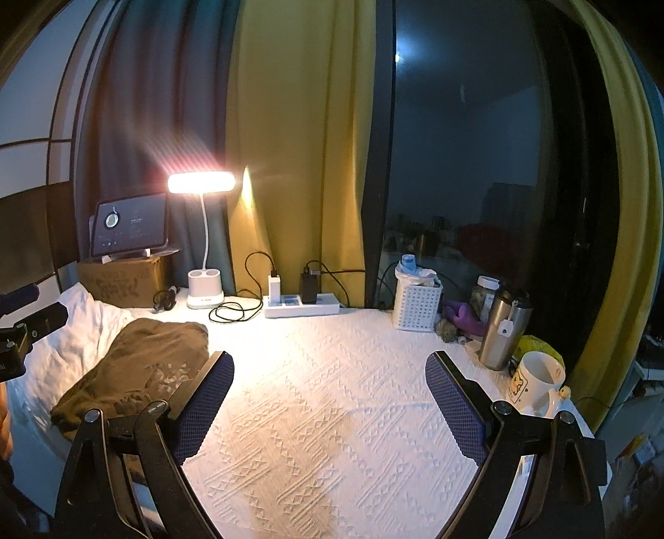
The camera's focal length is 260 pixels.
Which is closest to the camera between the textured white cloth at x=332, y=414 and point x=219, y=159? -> the textured white cloth at x=332, y=414
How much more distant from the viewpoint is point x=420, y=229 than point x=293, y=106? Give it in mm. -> 179 millimeters
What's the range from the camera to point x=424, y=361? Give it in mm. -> 473 millimeters
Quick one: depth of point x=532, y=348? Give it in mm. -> 421 millimeters
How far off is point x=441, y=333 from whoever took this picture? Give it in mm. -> 543 millimeters
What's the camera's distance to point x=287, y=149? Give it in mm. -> 508 millimeters
